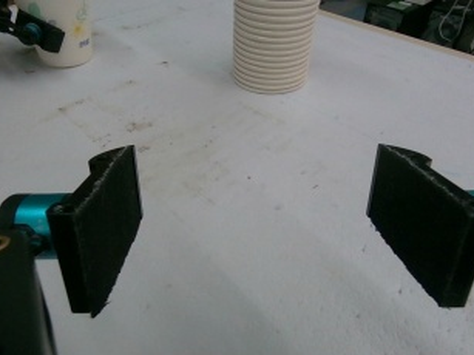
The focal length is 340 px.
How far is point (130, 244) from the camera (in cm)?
10.6
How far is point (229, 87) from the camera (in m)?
0.316
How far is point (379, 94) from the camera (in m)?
0.305
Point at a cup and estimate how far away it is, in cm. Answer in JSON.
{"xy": [272, 22], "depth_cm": 26.8}
